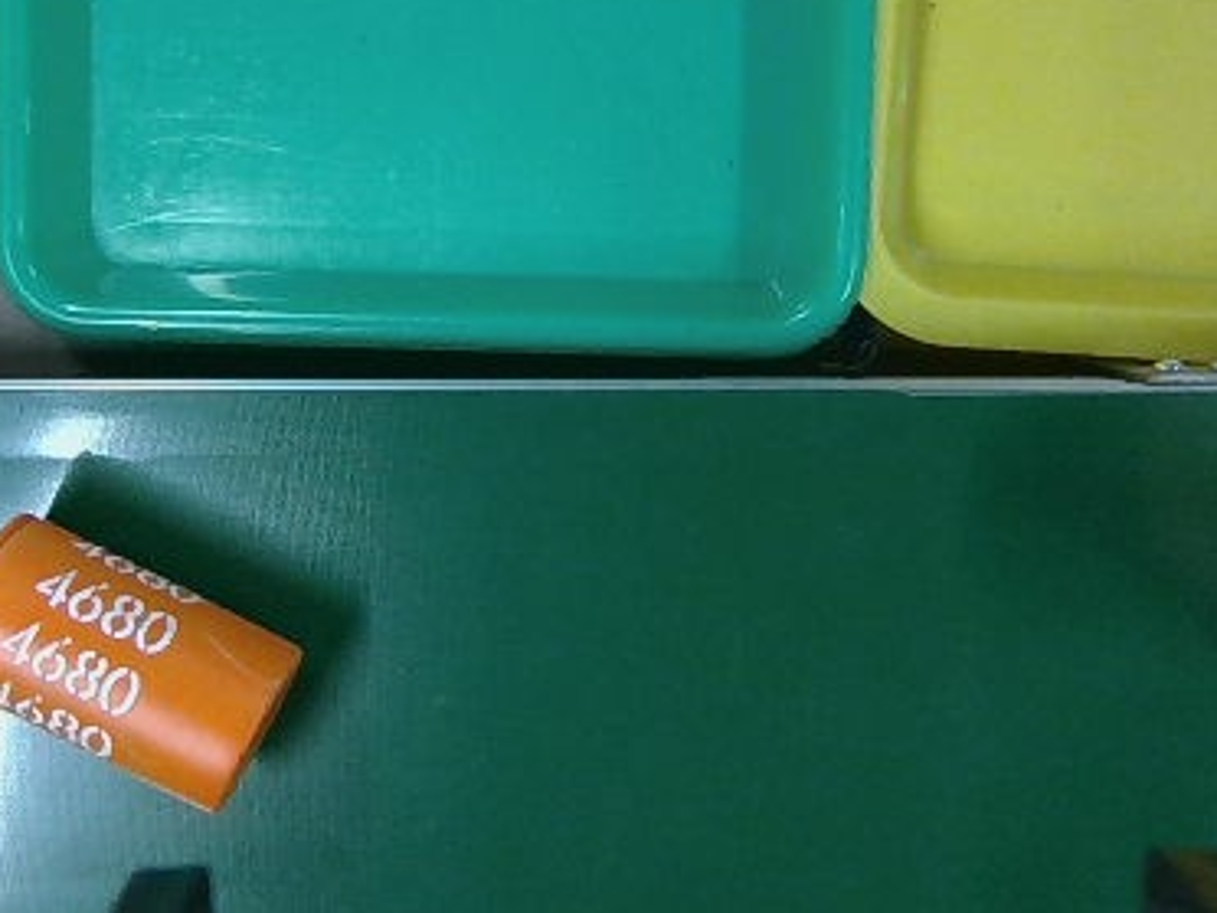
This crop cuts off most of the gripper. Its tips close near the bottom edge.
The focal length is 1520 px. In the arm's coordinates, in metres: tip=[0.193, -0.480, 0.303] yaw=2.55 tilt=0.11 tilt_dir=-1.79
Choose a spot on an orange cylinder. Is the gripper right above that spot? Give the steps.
Orange cylinder: at (103, 652)
Going straight down, the gripper lands at: (642, 554)
Offset right in the image ~ -0.133 m
Offset up in the image ~ -0.017 m
Image right, in the arm's axes = (cos(yaw), sin(yaw)) = (cos(2.55), sin(2.55)) = (-0.830, 0.558)
Image up, in the arm's axes = (-sin(yaw), cos(yaw)) = (-0.558, -0.830)
Move = offset right * image right + offset up * image up = -0.133 * (-0.830, 0.558) + (-0.017) * (-0.558, -0.830) = (0.120, -0.060) m
Target = tip + move = (0.193, -0.480) + (0.120, -0.060) = (0.313, -0.540) m
Length of the move = sqrt(0.120**2 + (-0.060)**2) = 0.134 m
Lined up (within 0.02 m)? 0.134 >= 0.02, so no
